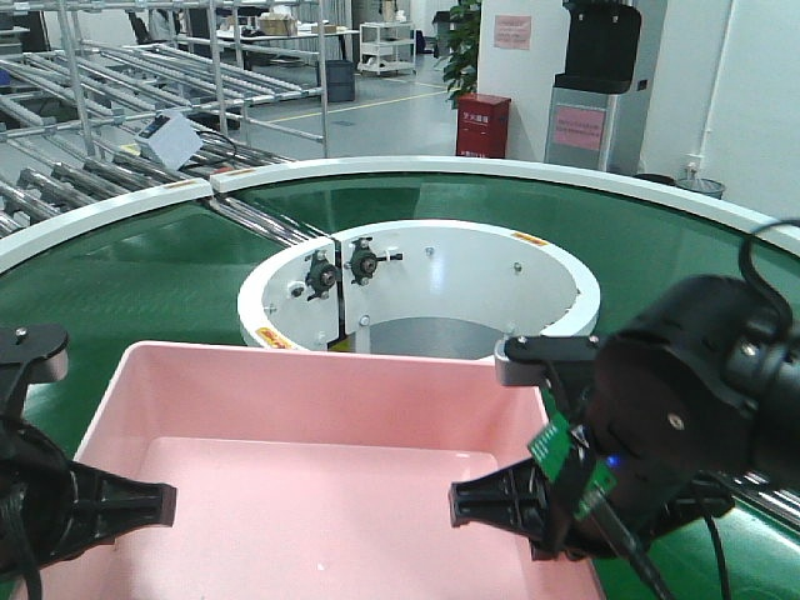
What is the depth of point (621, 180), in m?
1.641
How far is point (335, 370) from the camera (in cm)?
49.8
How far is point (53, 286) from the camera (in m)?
1.165
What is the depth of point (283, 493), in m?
0.495
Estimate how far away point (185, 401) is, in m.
0.506
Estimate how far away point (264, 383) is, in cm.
49.8
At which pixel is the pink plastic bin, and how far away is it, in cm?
(298, 470), 51.4 cm
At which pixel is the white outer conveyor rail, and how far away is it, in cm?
(29, 243), 125.9 cm
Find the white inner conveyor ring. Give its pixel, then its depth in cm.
(436, 286), 140.8 cm
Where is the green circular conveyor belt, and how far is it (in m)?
(180, 276), 1.194 m
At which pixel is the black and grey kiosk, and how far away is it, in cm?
(593, 123), 332.0 cm
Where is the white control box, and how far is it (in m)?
(165, 135), 1.995 m
